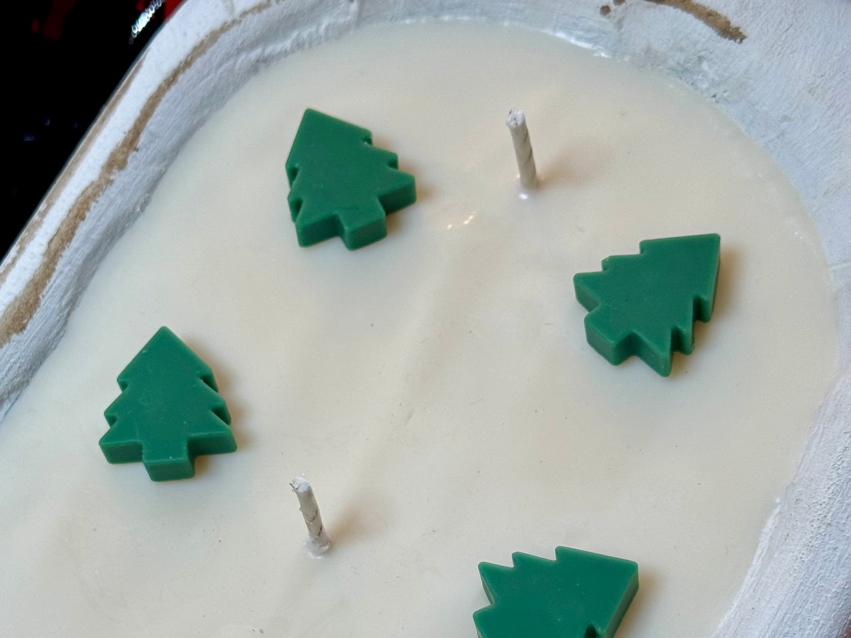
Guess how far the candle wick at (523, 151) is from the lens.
The z-distance from the camera to the candle wick at (523, 151) is 11 inches.
